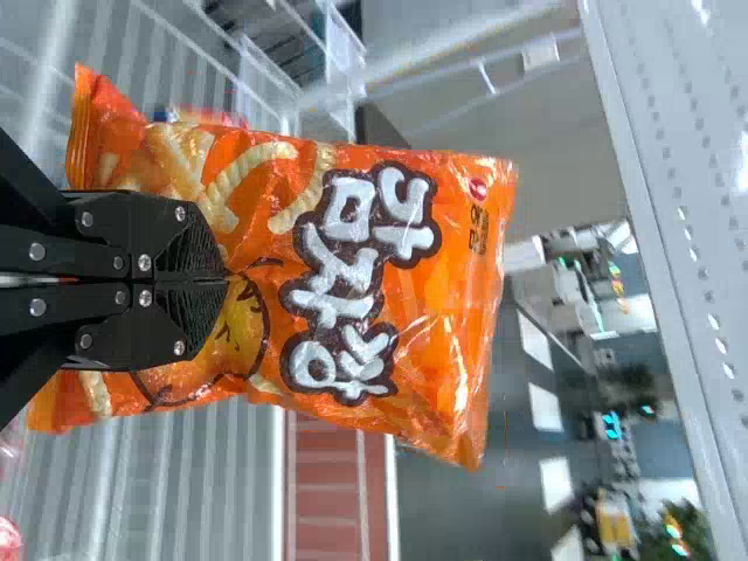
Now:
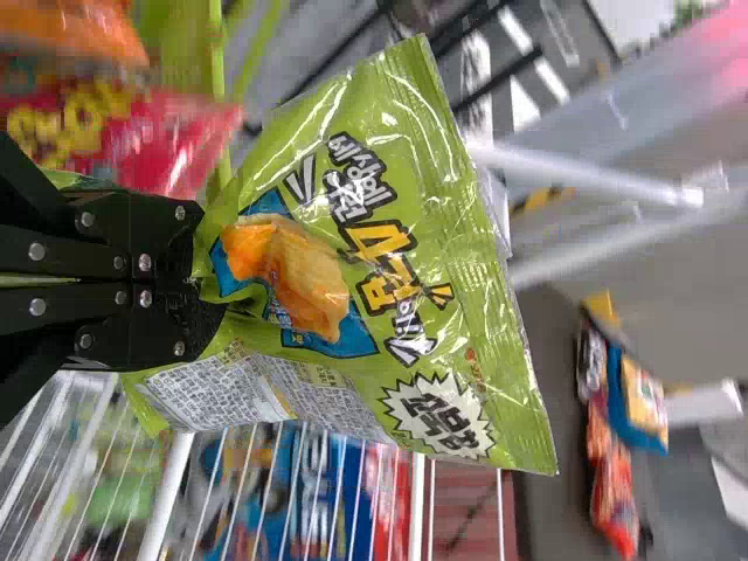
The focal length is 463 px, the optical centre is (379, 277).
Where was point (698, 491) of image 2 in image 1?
[505, 333]
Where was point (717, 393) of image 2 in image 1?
[526, 243]
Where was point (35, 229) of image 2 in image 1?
on the gripper
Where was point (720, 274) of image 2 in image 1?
[540, 133]
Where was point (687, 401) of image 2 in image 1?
[505, 253]
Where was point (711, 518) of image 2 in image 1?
[511, 352]
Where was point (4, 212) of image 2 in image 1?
on the gripper
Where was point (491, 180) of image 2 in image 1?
[345, 30]
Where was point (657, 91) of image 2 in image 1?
out of view
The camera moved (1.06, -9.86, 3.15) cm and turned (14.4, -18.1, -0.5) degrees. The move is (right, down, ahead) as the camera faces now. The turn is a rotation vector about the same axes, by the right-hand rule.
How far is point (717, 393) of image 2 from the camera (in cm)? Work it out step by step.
Match in image 1: (526, 243)
Lens distortion: small
With the camera's turn undone = (526, 243) rotated by (-14.4, 18.1, 0.5) degrees = (716, 368)
Shift in y = 368 - 393 = -25 px
Pixels from centre = 368 - 277 = 91 px
Depth = (focal length · move down - pixels from centre · move ahead) / shift = (463 · (-9.86) - 91 · 3.15) / (-25) = (-4565.18 - 286.65) / (-25) = -4851.83 / (-25) = 194.1 cm
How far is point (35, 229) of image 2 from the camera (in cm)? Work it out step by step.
Match in image 1: it moves with the camera, so can't triangulate
Depth ≈ 10.7 cm
